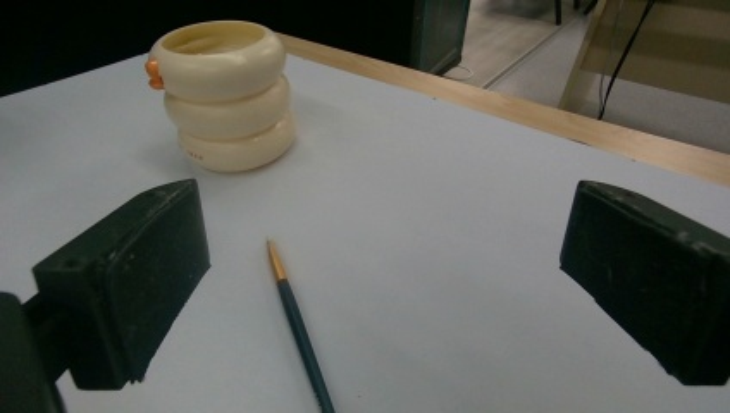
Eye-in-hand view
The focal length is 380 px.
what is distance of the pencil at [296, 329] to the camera Approximately 20.6 cm.
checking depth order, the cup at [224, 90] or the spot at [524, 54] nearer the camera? The cup at [224, 90] is closer to the camera.
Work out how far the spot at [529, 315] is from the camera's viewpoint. Its depth is about 21.4 cm.
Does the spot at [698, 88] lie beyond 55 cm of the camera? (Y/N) Y.
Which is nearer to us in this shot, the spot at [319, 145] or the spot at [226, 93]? It's the spot at [226, 93].
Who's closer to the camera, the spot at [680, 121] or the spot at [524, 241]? I'd say the spot at [524, 241].
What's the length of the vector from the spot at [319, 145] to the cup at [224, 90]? ~10.5 cm
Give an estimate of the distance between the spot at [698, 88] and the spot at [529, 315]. I get 135.9 cm.
